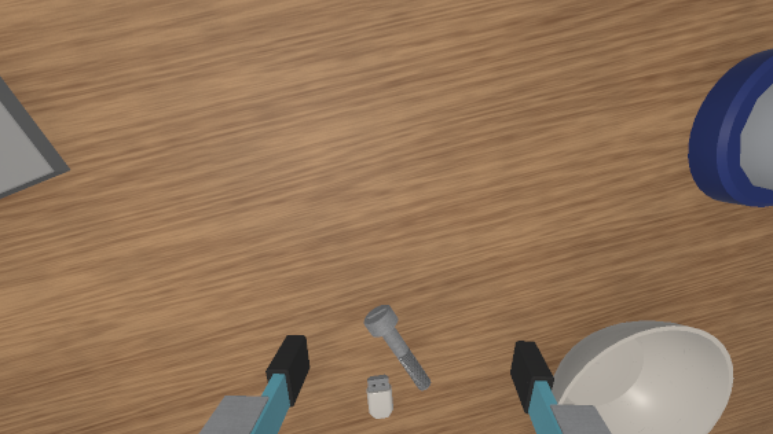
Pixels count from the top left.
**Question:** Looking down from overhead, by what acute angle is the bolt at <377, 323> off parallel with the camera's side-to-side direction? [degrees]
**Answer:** around 60 deg

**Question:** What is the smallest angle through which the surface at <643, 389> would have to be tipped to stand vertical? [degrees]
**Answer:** around 52 deg

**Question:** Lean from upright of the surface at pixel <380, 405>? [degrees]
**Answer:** around 90 deg

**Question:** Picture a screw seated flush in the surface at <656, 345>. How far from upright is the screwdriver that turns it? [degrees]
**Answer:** around 42 deg

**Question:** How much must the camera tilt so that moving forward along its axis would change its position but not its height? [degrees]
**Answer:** around 77 deg

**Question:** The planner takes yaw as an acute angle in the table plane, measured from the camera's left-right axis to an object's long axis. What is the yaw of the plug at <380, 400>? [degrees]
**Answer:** around 86 deg

